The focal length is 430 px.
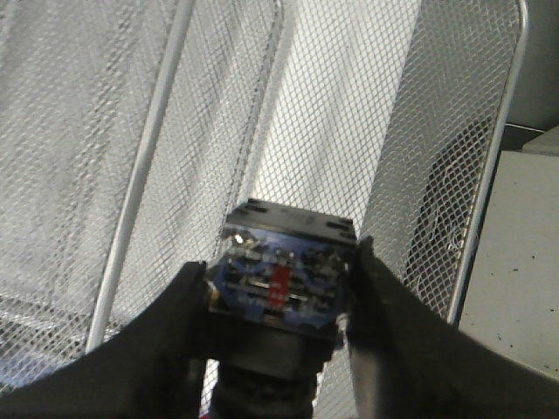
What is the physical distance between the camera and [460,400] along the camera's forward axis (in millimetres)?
61

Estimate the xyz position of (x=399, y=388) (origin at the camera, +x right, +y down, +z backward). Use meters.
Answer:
(0.022, 0.036, -0.078)

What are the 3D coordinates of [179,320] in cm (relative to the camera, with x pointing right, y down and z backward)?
(-2.1, 2.7, -8.8)

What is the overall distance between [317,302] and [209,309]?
28 millimetres

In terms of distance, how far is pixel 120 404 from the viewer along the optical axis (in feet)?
0.199

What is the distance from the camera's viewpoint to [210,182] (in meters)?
0.315

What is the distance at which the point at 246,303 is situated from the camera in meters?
0.108

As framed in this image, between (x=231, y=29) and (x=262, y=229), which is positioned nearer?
(x=262, y=229)

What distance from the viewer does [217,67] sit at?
0.313 metres

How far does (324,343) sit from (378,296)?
22 millimetres

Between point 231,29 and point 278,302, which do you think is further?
point 231,29

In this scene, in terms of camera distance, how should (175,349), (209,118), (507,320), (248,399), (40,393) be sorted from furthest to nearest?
(507,320)
(209,118)
(248,399)
(175,349)
(40,393)

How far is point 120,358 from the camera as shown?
0.239ft

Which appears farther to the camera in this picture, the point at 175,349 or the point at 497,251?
the point at 497,251

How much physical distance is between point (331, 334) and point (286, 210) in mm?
38

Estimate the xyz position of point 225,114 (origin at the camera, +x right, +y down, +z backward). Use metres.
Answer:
(-0.040, -0.056, -0.317)

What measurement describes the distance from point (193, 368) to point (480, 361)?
0.061m

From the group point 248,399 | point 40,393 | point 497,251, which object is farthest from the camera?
point 497,251

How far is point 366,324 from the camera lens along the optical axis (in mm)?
100

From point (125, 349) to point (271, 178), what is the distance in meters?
0.249

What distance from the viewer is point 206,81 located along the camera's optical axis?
0.311 metres

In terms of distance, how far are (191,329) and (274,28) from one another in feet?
0.895

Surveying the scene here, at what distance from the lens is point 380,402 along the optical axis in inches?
3.49
